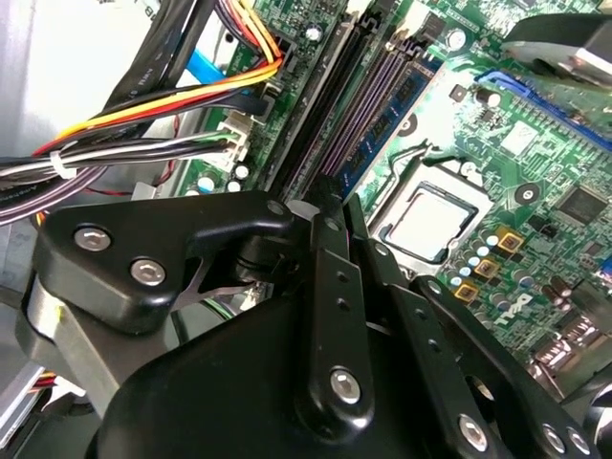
What's farther from the viewpoint: the point at (520, 282) or the point at (537, 65)?

the point at (520, 282)

Estimate how far from the lens the point at (113, 182) is.

0.201 meters

Estimate depth: the point at (234, 115).

0.158 meters

